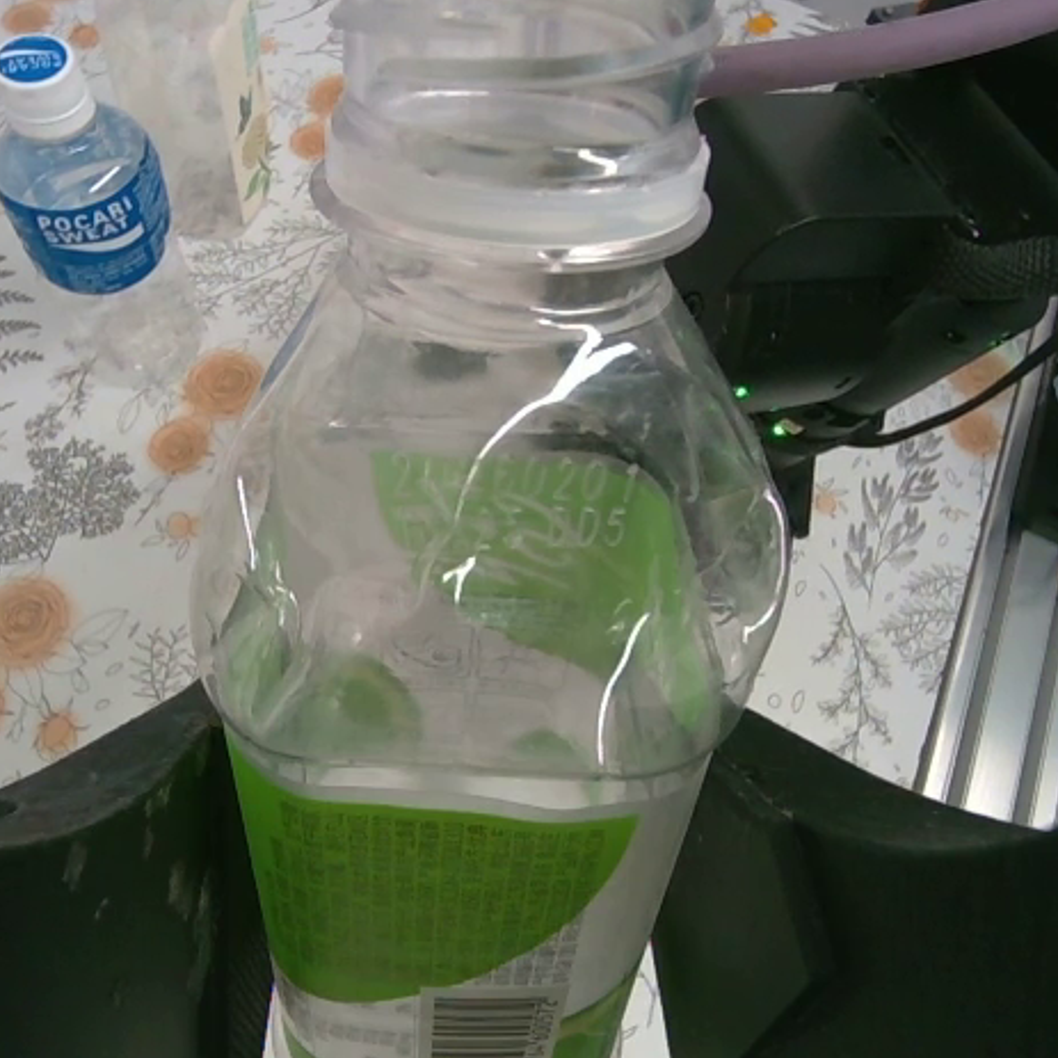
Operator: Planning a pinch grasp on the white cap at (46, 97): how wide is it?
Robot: about 0.029 meters
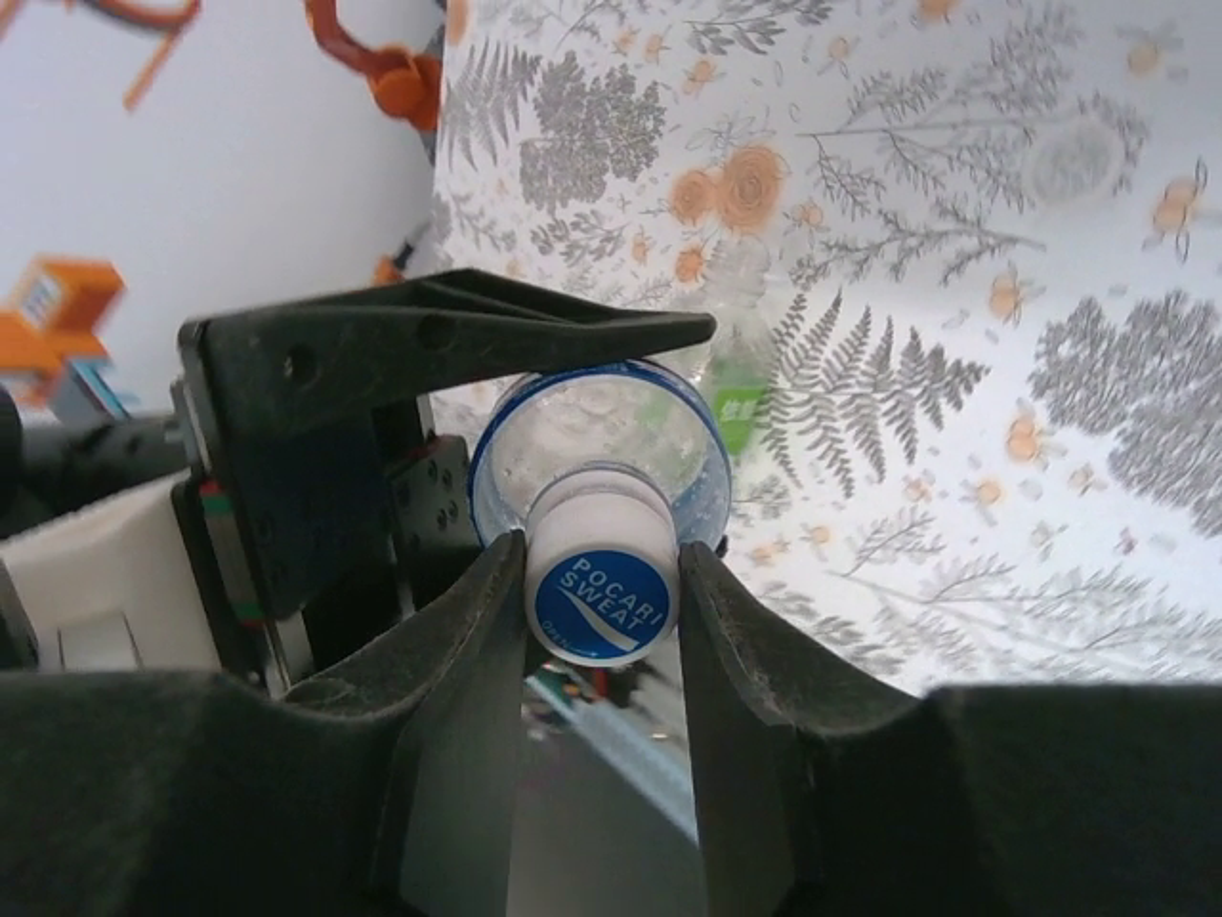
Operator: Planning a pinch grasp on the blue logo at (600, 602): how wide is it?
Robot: about 0.023 meters
